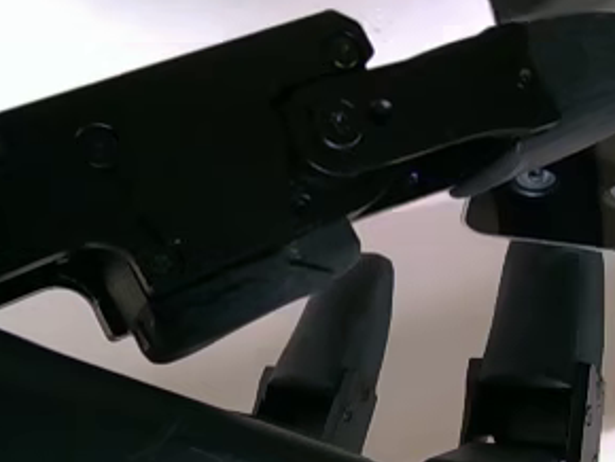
How far apart, point to point, are the spot at column 236, row 187 and the spot at column 334, row 183 in centimetres? A rough figure will do. Spell it out. Answer: One centimetre.
Compute the depth of the spot at column 202, row 325 in camera coordinates. Answer in centimetres. A rough figure will do. Spell it out. Answer: Nine centimetres.
How far does the camera sit from the spot at column 236, row 187 in centimetres? A rough figure will do. Spell it out. Answer: Nine centimetres.
For this image, determine the depth of the spot at column 476, row 73. Answer in centimetres. A rough figure will do. Spell it out. Answer: Ten centimetres.
